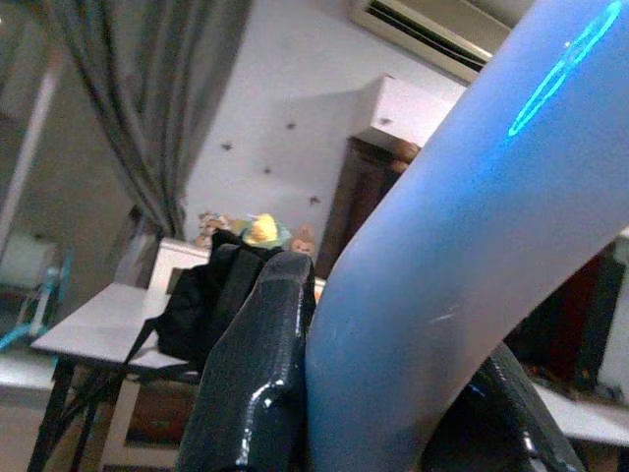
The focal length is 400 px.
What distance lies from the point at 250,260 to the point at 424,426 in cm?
70.1

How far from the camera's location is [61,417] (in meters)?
0.789

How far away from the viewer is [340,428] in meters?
0.058

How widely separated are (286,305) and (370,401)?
21 mm

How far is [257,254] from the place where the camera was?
754 mm

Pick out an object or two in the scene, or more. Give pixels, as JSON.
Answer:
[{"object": "grey handle", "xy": [441, 276]}]

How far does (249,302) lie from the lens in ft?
0.235

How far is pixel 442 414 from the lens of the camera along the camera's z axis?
0.061 m

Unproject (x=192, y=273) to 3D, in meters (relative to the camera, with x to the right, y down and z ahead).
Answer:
(-0.260, 0.089, 0.835)

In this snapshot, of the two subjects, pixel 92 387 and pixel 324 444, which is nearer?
pixel 324 444

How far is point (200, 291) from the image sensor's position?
2.701 feet

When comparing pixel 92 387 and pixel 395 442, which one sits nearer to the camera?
pixel 395 442

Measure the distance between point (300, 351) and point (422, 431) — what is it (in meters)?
0.022

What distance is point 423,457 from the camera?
6.3 centimetres

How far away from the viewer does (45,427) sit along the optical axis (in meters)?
0.766

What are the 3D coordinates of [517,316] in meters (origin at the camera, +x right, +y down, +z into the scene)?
(0.031, 0.013, 0.061)
